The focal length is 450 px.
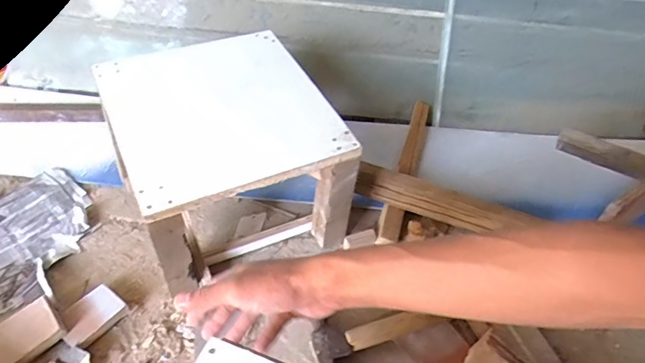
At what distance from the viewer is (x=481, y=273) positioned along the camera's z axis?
336 millimetres

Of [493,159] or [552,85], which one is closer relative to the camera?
[493,159]

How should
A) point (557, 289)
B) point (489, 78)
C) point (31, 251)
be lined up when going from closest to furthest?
point (557, 289) < point (31, 251) < point (489, 78)

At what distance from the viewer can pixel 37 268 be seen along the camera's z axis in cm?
63.8

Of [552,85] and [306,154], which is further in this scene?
[552,85]

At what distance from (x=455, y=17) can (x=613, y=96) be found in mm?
520

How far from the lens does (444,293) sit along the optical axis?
0.351m

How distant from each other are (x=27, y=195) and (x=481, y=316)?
2.308 ft

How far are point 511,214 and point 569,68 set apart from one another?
51.2 cm

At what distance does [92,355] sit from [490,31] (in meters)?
0.912

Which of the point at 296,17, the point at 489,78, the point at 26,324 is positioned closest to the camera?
the point at 26,324

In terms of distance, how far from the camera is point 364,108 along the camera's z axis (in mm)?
965

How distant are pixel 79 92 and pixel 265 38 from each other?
18.19 inches

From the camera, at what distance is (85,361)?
1.831 feet

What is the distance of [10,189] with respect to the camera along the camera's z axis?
29.58 inches

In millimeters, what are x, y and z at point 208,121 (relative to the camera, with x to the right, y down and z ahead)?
(-175, -92, 697)

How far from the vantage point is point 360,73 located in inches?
36.56

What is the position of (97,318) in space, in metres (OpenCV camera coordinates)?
(-0.297, 0.181, 0.599)

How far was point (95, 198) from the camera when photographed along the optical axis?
75.4 centimetres

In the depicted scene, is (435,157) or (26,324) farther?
(435,157)

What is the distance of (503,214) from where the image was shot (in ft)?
2.422

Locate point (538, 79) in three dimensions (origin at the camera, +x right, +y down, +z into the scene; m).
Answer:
(0.475, -0.225, 1.000)

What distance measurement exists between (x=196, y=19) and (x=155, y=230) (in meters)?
0.521
